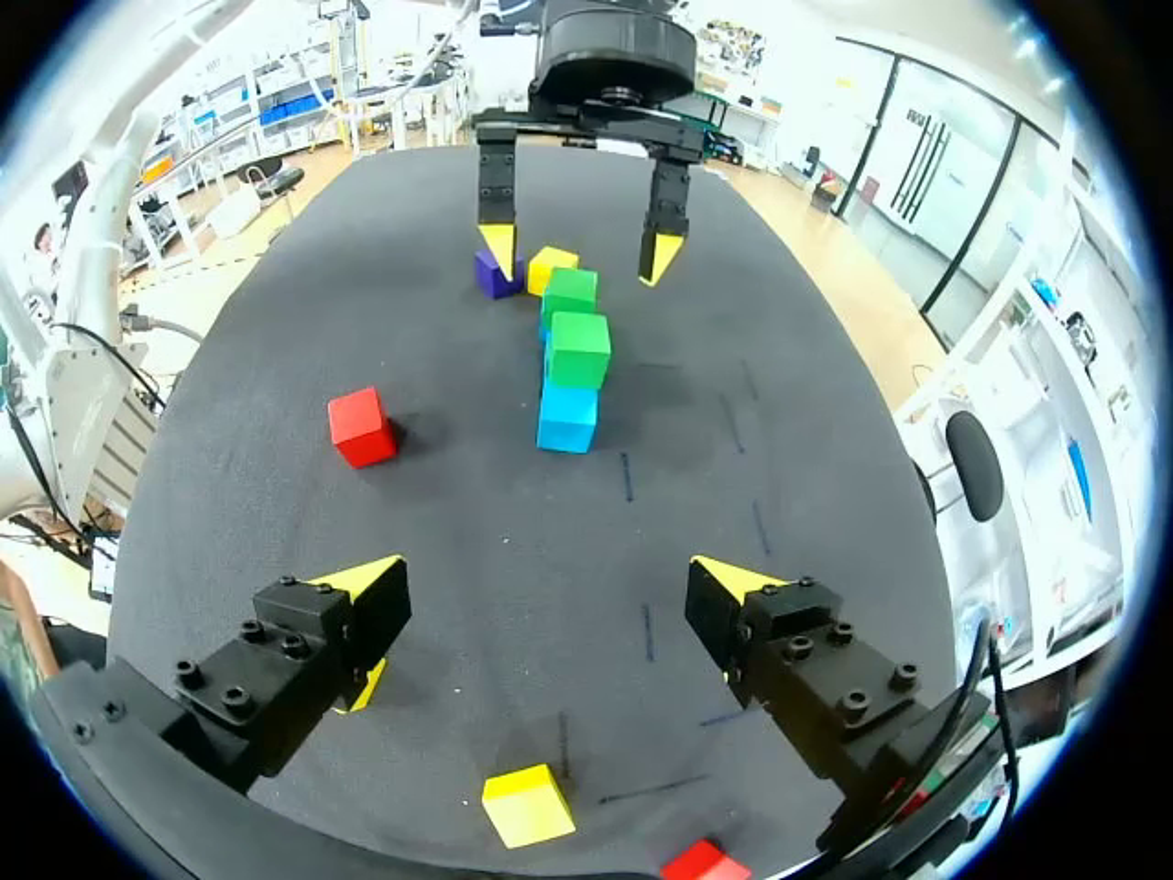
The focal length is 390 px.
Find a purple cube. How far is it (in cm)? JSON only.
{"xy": [490, 279], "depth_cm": 28.3}
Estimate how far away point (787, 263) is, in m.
0.409
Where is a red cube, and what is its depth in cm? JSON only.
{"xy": [360, 429], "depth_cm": 18.5}
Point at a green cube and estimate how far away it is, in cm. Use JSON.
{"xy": [576, 349], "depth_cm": 19.0}
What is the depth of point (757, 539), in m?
0.206
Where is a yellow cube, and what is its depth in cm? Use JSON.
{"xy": [552, 257], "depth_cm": 28.6}
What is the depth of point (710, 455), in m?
0.235
